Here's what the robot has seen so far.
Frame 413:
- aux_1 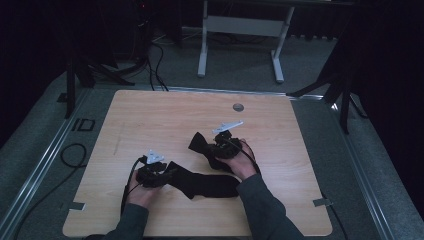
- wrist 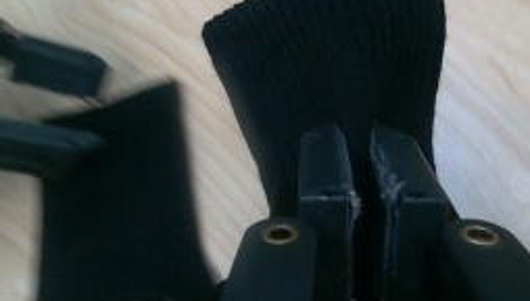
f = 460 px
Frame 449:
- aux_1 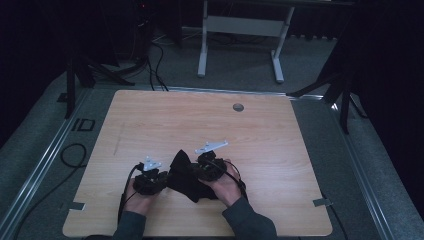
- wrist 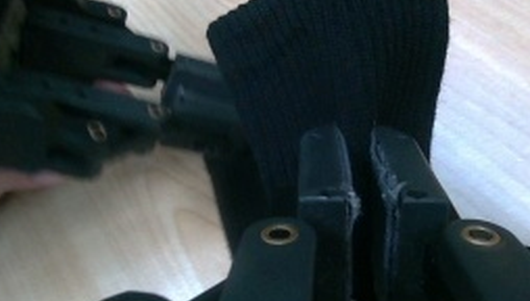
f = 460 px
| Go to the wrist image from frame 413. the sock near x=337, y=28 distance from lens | 11cm. |
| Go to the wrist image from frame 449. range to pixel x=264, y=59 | 12cm. |
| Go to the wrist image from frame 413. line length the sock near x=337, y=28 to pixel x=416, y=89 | 3cm. |
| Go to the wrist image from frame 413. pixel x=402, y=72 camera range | 11cm. |
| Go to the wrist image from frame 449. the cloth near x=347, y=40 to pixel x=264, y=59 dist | 2cm. |
